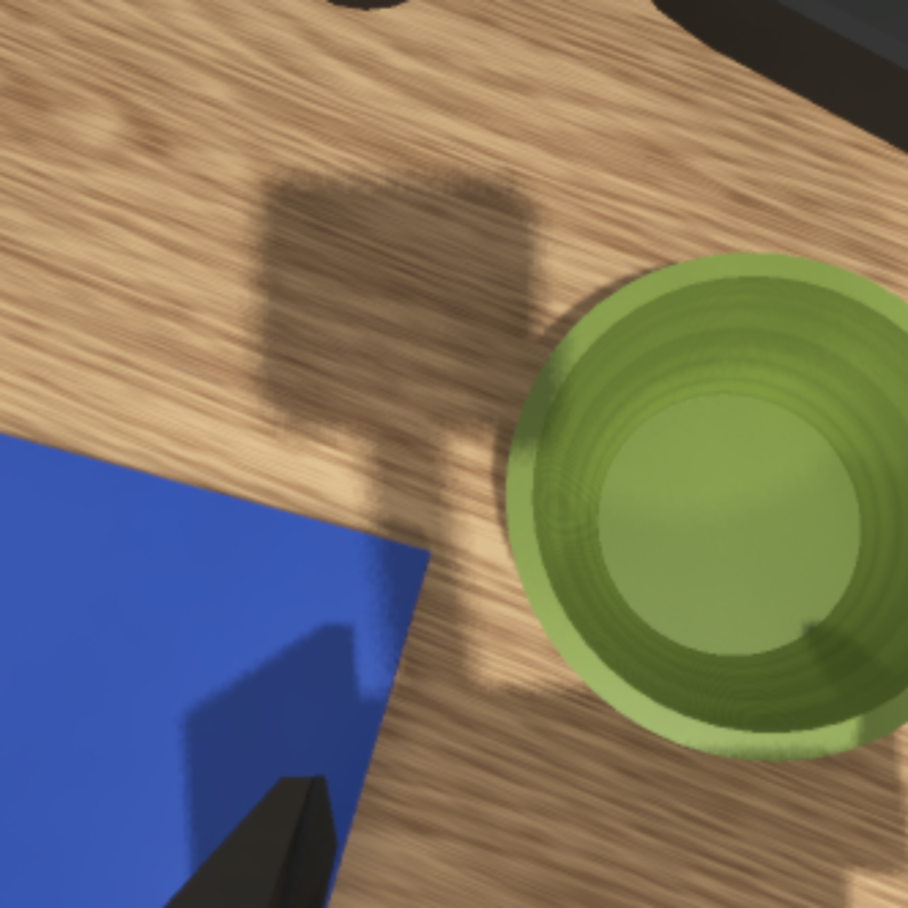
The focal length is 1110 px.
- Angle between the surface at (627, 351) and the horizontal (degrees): 67
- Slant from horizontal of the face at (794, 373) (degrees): 63
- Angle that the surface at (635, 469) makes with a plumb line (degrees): 90
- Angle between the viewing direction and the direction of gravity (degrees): 12
